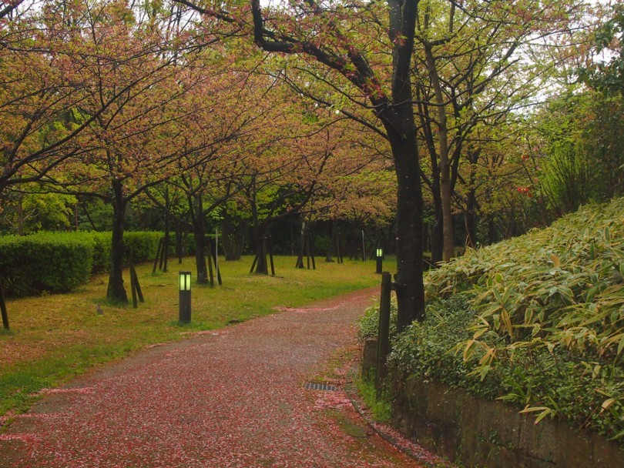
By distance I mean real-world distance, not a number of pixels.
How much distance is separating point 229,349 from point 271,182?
1325 cm

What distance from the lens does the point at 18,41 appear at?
7129 mm

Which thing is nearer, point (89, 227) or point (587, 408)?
point (587, 408)

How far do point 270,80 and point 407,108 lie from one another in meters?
9.79

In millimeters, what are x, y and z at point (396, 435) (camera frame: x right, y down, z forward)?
(795, 1899, 5211)

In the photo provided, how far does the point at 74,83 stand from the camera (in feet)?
30.2

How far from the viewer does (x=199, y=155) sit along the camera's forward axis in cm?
1662

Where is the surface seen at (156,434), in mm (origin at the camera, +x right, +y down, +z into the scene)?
(-1479, 1912, 5266)

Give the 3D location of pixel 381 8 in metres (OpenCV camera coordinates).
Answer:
(1.02, -3.32, 8.12)

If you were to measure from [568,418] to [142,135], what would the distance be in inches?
435

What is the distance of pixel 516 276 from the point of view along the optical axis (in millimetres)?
5766

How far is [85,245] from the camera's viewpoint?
17.0m

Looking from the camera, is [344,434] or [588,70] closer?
[344,434]

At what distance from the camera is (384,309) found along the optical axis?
636 cm

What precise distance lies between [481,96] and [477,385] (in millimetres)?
11845

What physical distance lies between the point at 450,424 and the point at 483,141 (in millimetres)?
10613

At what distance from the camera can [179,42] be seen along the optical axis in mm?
6570

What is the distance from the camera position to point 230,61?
955 centimetres

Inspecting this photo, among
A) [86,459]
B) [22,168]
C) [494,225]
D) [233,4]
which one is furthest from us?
[494,225]

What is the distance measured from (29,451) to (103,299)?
10.1 metres

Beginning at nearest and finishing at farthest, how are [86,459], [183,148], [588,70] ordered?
[86,459], [588,70], [183,148]

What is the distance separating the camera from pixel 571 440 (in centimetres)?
338

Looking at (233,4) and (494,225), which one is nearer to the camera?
(233,4)
